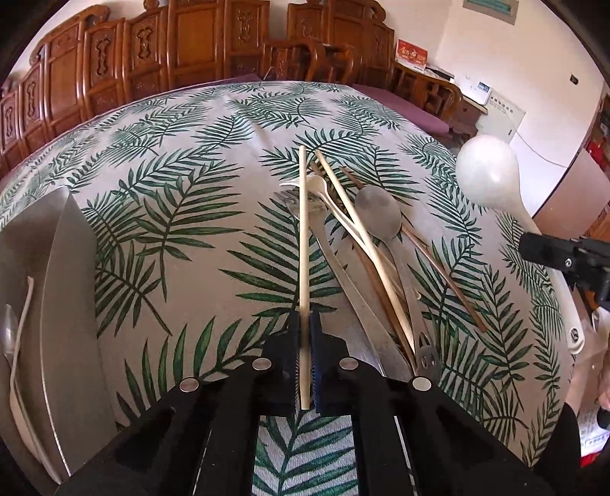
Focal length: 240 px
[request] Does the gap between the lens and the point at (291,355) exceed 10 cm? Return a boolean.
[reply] false
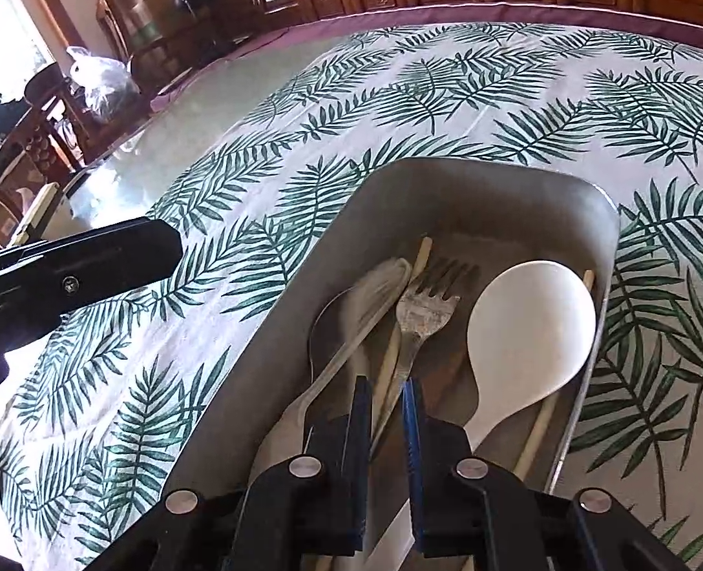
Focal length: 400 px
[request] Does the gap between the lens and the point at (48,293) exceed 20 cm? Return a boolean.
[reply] false
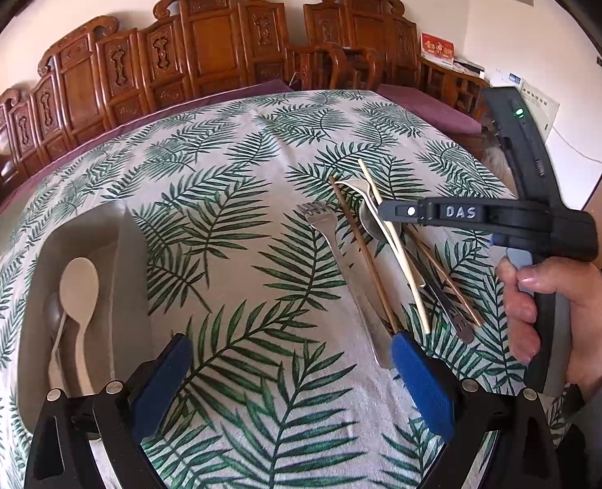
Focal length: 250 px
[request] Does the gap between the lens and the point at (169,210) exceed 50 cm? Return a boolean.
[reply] false
